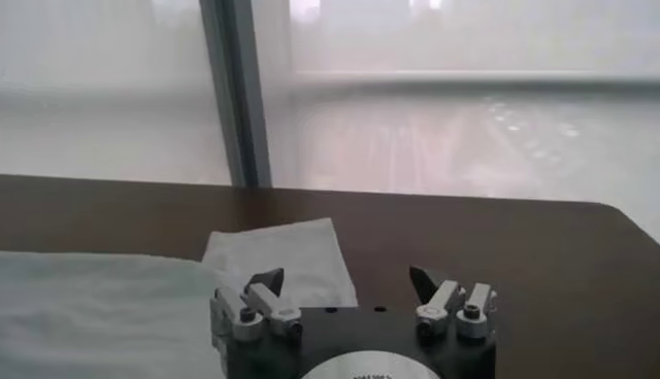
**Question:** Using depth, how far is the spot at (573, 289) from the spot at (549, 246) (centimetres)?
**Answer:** 8.2 centimeters

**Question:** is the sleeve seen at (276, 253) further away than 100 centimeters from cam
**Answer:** no

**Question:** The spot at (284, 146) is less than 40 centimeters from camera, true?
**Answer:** no

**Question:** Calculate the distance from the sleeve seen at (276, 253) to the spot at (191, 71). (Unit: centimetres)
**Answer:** 46.5 centimeters

